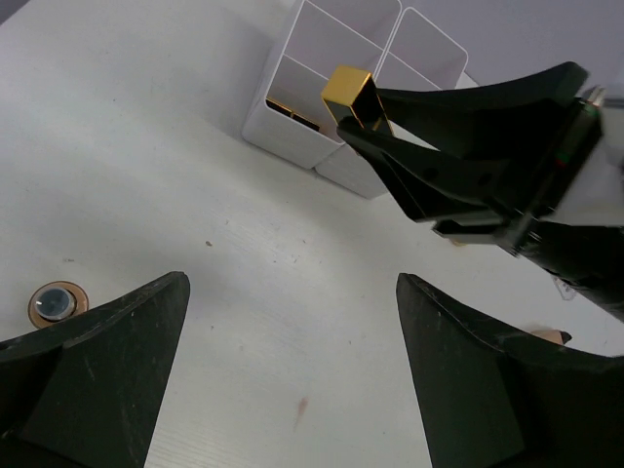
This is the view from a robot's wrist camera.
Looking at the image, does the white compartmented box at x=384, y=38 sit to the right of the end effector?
Yes
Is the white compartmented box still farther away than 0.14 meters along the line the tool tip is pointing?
Yes
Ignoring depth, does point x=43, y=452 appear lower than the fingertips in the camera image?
Yes
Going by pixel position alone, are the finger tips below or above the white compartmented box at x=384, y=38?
Below
